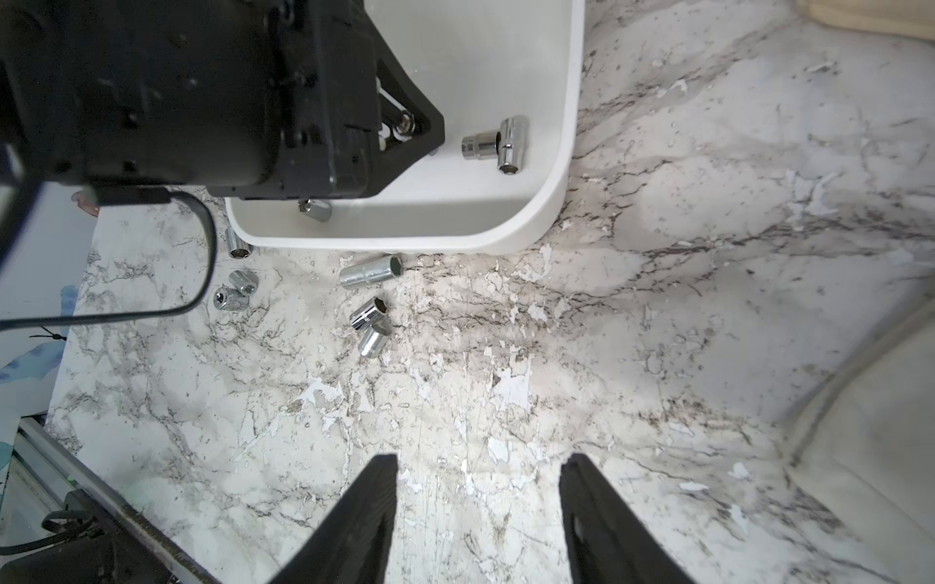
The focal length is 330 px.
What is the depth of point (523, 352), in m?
0.205
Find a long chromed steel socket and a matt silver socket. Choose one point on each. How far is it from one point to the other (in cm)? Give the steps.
Long chromed steel socket: at (384, 268), depth ≈ 23.8 cm
Matt silver socket: at (378, 333), depth ≈ 23.6 cm
Difference in the image plane ≈ 4.4 cm
Depth difference = 23.8 − 23.6 = 0.2 cm
Distance = √(difference in the image plane² + depth difference²) = √(4.4² + 0.2²) = 4.4 cm
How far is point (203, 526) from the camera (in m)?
0.299
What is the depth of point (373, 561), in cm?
7.9
